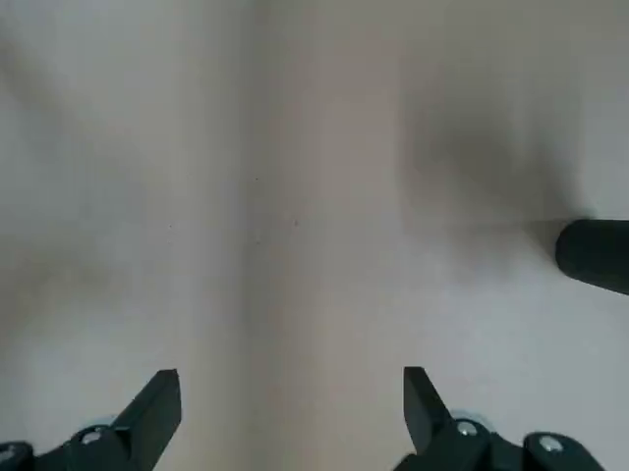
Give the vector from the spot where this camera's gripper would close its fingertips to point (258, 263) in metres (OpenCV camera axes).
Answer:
(-0.079, -0.014, 0.429)

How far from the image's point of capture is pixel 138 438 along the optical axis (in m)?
0.11

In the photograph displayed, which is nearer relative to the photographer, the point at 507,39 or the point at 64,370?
the point at 507,39

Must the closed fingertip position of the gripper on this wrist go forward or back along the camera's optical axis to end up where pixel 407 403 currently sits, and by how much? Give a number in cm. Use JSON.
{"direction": "back", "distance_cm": 2.5}

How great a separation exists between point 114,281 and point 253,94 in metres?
0.36

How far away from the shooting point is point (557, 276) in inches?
22.69

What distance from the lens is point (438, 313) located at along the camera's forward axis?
58.5 cm

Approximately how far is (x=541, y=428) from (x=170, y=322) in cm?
60.7

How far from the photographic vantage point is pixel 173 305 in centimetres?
59.3

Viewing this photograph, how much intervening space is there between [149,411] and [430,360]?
54.7cm

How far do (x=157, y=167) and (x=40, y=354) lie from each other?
1.171ft

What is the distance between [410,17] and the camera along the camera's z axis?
0.55 meters

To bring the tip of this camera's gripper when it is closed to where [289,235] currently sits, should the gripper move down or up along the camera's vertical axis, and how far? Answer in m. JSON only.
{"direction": "up", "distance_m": 0.056}

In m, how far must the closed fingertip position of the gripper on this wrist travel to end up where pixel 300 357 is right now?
0.46

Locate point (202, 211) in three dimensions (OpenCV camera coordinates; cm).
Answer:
(-17.2, -3.9, 58.0)

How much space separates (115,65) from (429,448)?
65.4 cm

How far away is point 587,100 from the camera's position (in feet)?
1.81

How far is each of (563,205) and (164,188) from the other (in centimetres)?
60.3

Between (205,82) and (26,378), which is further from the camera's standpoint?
(26,378)

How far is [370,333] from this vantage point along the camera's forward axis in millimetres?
590

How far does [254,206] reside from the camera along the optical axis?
22.73 inches

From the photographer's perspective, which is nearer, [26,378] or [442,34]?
[442,34]

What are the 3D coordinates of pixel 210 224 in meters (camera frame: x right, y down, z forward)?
(-0.160, -0.020, 0.581)

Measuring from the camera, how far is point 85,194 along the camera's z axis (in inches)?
22.89

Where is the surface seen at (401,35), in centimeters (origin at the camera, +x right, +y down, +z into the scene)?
(12.5, -29.5, 55.2)
